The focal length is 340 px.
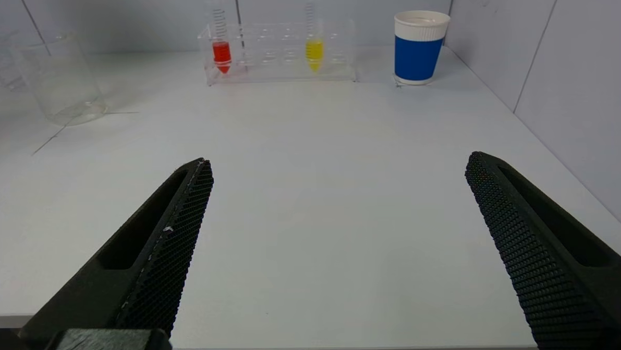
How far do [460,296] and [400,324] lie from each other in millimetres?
51

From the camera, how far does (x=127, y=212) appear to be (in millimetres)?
319

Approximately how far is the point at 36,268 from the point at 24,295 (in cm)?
2.5

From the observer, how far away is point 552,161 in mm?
362

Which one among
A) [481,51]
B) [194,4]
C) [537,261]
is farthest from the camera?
[194,4]

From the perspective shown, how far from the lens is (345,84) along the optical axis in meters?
0.532

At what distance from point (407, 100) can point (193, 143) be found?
299 mm

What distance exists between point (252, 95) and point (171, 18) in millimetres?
293

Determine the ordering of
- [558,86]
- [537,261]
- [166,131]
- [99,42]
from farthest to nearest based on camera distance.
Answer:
[99,42]
[166,131]
[558,86]
[537,261]

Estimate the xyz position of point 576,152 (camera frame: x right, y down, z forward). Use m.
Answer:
(0.269, -0.022, 0.339)

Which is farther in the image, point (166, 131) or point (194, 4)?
point (194, 4)

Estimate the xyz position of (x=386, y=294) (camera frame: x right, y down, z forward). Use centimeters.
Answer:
(5.4, 8.6, 24.2)

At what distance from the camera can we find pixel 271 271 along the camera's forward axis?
261 millimetres

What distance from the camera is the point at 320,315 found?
231 millimetres

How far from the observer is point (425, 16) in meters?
0.513

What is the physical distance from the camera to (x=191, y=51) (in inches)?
27.07

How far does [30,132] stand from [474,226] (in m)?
0.541

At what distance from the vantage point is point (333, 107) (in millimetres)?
473

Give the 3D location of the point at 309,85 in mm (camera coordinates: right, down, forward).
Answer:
(-1, -140, 536)

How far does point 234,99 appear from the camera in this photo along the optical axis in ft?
1.653

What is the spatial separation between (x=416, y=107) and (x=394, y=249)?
260mm

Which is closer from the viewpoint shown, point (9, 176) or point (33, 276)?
point (33, 276)

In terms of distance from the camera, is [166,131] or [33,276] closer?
[33,276]
